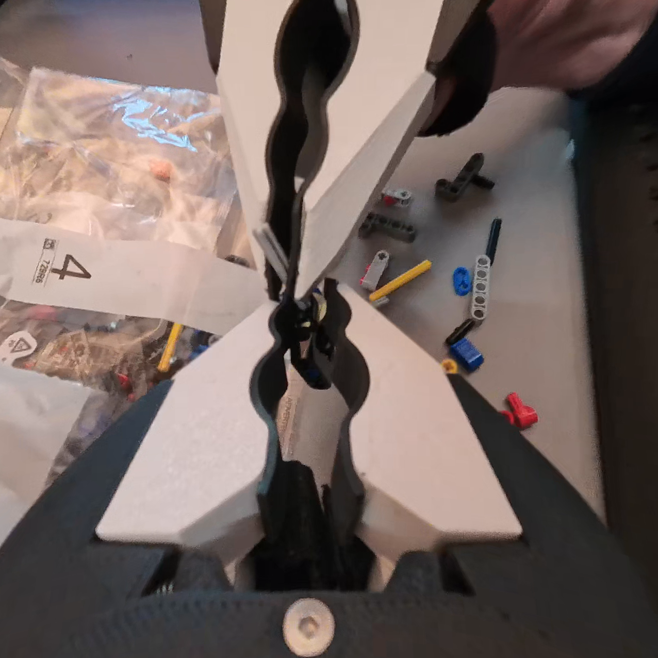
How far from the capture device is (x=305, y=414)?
19.8 centimetres

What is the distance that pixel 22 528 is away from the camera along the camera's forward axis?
61mm

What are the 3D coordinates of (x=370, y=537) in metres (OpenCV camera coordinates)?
(0.007, 0.037, 0.072)

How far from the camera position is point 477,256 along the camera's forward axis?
22.6 centimetres

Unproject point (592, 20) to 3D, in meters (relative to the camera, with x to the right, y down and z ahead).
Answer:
(0.112, -0.131, 0.187)

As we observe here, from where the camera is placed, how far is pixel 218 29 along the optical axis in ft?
0.390

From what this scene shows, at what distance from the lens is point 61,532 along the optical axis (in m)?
0.061

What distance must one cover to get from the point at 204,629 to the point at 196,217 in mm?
234

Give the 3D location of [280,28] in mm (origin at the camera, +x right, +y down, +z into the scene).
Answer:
(-13, -80, 113)

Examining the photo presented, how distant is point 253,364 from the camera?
0.097 meters

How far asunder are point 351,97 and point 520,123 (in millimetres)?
224

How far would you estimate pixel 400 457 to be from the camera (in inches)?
2.97

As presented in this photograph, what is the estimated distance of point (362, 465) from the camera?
0.073 m

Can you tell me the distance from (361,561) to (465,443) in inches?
4.47

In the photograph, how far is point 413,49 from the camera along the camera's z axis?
0.103 metres
